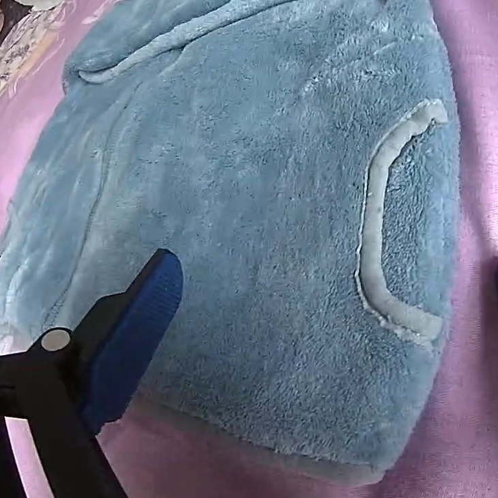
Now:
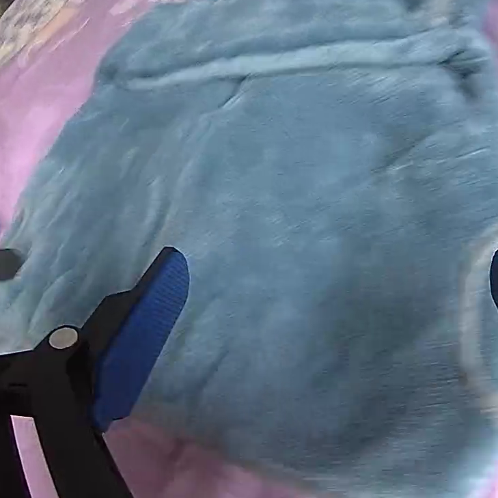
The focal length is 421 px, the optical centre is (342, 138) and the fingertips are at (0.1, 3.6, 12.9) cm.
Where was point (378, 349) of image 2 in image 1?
[287, 268]
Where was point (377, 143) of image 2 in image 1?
[294, 66]
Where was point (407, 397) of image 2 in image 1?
[312, 321]
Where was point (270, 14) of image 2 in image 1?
out of view
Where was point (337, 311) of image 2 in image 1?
[253, 235]
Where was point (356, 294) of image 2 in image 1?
[271, 214]
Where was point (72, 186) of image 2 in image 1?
[44, 181]
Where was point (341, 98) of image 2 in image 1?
[263, 35]
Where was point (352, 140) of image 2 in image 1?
[272, 70]
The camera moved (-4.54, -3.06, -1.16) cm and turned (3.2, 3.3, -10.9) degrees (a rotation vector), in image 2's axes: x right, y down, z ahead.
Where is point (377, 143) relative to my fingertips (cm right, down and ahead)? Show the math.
In image 1: (294, 66)
Lens distortion: small
With the camera's turn undone = (294, 66) rotated by (-3.2, -3.3, 10.9) degrees = (282, 79)
Shift in x = 282 - 377 = -95 px
Pixels from centre = 282 - 342 = -60 px
Depth = (focal length × move right - pixels from centre × move ahead) / shift = (421 × (-4.54) - (-60) × (-1.16)) / (-95) = (-1911.34 - 69.6) / (-95) = -1980.94 / (-95) = 20.9 cm
Right of the camera = (x - centre x) × depth / focal length = (377 - 342) × 20.9 / 421 = 1.7 cm
Down from the camera = (y - centre y) × depth / focal length = (143 - 138) × 20.9 / 421 = 0.2 cm
Offset = (right, down, depth) - fingertips = (1.7, 0.2, 20.9) - (0.1, 3.6, 12.9) = (1.6, -3.4, 8.0) cm
Is that point where the fingertips would close? no
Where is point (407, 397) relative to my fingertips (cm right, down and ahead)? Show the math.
In image 1: (312, 321)
Lens distortion: too large to triangulate
Depth ≈ 11.4 cm
Right of the camera ≈ 2.1 cm
Down from the camera ≈ 8.2 cm
Offset = (right, down, depth) - fingertips = (2.1, 8.2, 11.4) - (0.1, 3.6, 12.9) = (2.0, 4.6, -1.5) cm
Is that point where the fingertips would close? no
